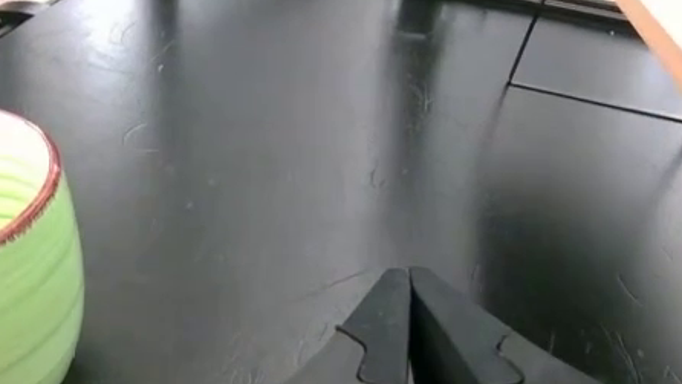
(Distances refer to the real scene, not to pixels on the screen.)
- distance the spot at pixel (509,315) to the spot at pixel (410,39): 0.355 metres
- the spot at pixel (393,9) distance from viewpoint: 0.592 metres
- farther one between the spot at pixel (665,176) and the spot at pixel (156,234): the spot at pixel (665,176)
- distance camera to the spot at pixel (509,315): 0.273 metres
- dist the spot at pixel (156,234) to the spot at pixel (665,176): 0.393 metres
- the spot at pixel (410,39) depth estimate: 0.538 metres
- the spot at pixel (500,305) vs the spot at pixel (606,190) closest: the spot at pixel (500,305)
